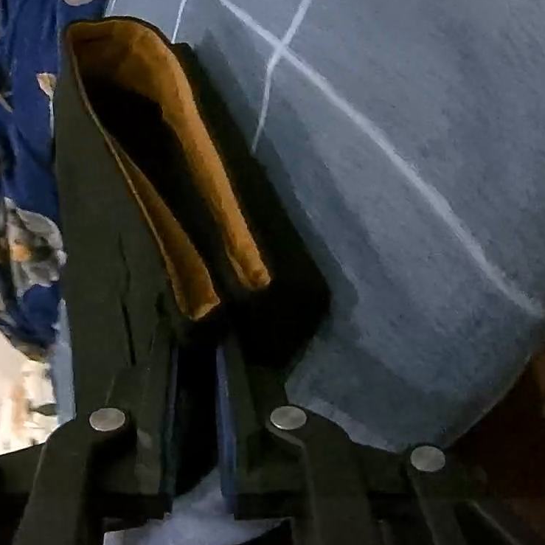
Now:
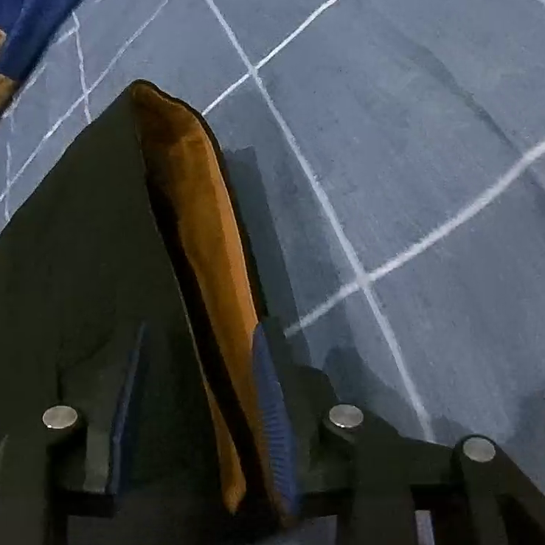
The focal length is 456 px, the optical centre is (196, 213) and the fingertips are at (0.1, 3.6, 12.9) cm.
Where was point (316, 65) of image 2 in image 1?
out of view
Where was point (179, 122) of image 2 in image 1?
[126, 31]
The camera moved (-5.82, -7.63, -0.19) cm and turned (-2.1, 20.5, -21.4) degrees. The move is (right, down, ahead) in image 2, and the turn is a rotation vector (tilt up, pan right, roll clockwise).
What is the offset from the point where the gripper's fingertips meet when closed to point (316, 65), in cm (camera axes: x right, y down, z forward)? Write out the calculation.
Same point in image 1: out of view, so can't triangulate
Depth by eye ~ 19.3 cm
Right of the camera ~ 5.4 cm
Down from the camera ~ -6.7 cm
Offset = (right, down, depth) - fingertips = (5.4, -6.7, 19.3) - (0.1, 3.6, 12.9) = (5.3, -10.3, 6.4) cm
Between the fingers? no
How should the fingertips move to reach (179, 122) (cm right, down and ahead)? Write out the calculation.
Same point in image 1: (126, 31)
Lens distortion: too large to triangulate
Depth by eye ~ 18.6 cm
Right of the camera = (x - centre x) * depth / focal length = (179 - 196) * 18.6 / 456 = -0.7 cm
Down from the camera = (y - centre y) * depth / focal length = (122 - 213) * 18.6 / 456 = -3.7 cm
Offset = (right, down, depth) - fingertips = (-0.7, -3.7, 18.6) - (0.1, 3.6, 12.9) = (-0.8, -7.3, 5.7) cm
Between the fingers? no
